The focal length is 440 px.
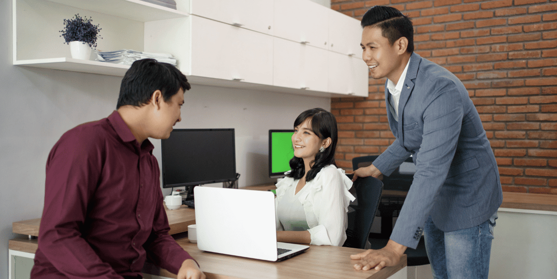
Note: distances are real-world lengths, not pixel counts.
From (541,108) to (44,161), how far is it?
3.69m

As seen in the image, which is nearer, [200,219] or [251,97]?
[200,219]

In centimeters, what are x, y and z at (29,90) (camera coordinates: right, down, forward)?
(-118, -23, 209)

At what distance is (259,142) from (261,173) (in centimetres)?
26

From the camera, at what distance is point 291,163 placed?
2279 mm

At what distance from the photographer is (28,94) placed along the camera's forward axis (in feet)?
6.83

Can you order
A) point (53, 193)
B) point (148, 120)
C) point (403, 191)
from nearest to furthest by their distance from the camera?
point (53, 193), point (148, 120), point (403, 191)

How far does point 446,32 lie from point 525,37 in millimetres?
647

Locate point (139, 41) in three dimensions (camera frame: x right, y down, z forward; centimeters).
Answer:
(-82, -58, 262)

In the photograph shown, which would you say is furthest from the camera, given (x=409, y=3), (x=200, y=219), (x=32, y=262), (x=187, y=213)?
(x=409, y=3)

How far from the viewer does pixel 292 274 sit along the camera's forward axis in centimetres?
135

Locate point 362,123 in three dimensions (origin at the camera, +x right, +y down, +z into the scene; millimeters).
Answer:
(869, -168, 4547)

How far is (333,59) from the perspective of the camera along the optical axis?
383 centimetres

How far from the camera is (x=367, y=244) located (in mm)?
2131

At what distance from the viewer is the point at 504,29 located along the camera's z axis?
380 centimetres

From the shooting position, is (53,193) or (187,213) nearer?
(53,193)

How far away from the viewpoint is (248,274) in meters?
1.35

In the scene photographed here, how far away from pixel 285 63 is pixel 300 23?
15.6 inches

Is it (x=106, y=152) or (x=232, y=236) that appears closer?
(x=106, y=152)

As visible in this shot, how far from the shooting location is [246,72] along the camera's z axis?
2883 millimetres

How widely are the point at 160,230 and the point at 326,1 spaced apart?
3625 mm

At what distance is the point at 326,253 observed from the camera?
1.60 m

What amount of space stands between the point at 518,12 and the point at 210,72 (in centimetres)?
278
